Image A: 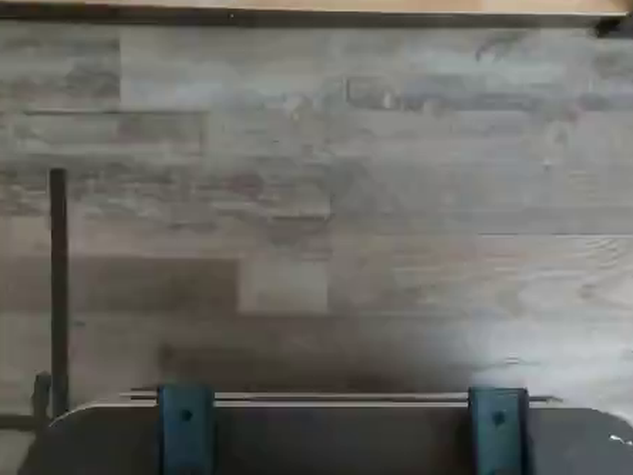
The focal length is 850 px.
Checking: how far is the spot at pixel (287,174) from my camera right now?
Around 0.997 metres.
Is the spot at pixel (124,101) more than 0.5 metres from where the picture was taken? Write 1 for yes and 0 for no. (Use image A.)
1
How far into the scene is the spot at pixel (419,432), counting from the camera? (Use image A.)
Around 0.658 metres.
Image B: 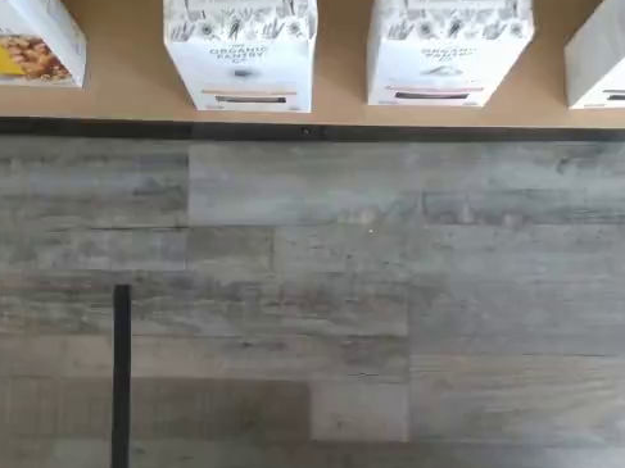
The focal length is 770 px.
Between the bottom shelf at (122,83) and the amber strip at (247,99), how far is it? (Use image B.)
Around 0.144 metres.
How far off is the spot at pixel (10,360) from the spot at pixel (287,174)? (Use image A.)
Around 0.387 metres.
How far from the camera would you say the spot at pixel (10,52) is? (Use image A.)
Around 1.001 metres.
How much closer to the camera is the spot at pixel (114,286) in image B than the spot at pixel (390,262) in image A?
0.136 metres.
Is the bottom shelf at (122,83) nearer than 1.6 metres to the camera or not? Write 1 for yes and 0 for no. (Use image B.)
1
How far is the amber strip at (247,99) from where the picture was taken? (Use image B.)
Around 0.770 metres.
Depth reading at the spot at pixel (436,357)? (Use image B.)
Around 0.839 metres.
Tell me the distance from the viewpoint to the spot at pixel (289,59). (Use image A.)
Around 1.008 metres.
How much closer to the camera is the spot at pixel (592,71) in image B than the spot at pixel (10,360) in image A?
0.240 metres.
